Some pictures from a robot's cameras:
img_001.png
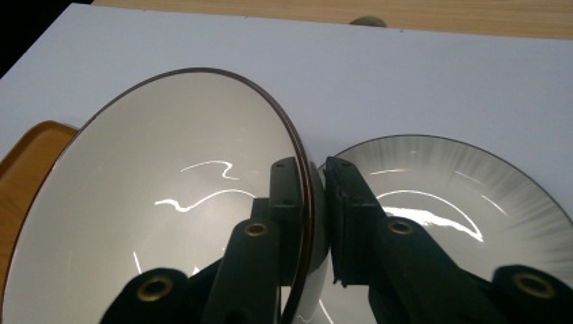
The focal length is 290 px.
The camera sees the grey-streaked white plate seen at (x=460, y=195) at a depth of 205 mm.
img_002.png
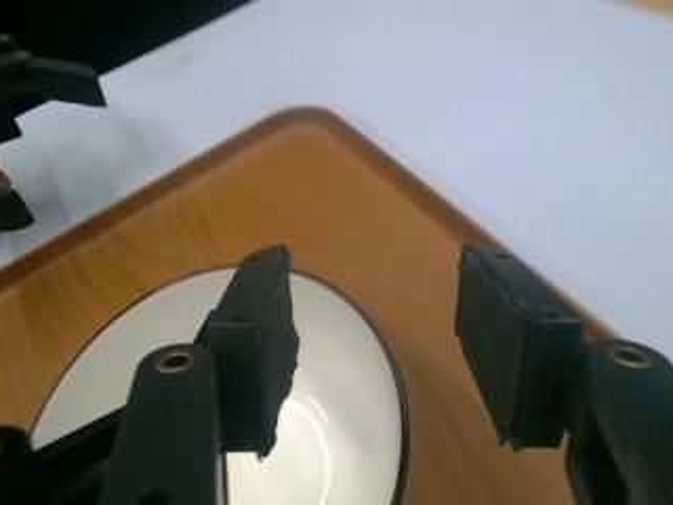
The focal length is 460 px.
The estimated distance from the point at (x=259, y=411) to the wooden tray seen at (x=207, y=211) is 218 mm.
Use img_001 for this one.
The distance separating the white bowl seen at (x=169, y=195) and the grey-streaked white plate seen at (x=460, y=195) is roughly 194 mm.
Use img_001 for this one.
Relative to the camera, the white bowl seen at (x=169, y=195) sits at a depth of 176 mm.
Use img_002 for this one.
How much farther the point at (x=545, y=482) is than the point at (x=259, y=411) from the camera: 87 mm.
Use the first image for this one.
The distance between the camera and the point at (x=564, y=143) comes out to 222 mm.
